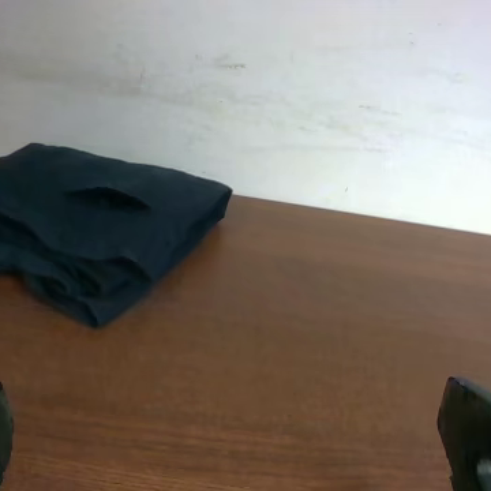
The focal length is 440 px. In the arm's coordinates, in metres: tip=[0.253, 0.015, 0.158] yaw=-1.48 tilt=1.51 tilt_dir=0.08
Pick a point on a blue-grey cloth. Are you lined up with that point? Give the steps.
Blue-grey cloth: pixel (81, 220)
Going straight down, the gripper lands: below the picture
Gap right in the picture ≈ -0.125 m
Gap up in the picture ≈ 0.319 m
Picture right, in the arm's axes = (cos(yaw), sin(yaw)) = (cos(-1.48), sin(-1.48)) = (0.091, -0.996)
Picture up, in the arm's axes = (-sin(yaw), cos(yaw)) = (0.996, 0.091)
Move = gap right · picture right + gap up · picture up = -0.125 · (0.091, -0.996) + 0.319 · (0.996, 0.091) = (0.306, 0.154) m
Goal = tip + move = (0.253, 0.015) + (0.306, 0.154) = (0.559, 0.169) m
Length of the move = √(0.306² + 0.154²) = 0.343 m
Lined up (within 0.02 m)? 0.343 ≥ 0.02, so no
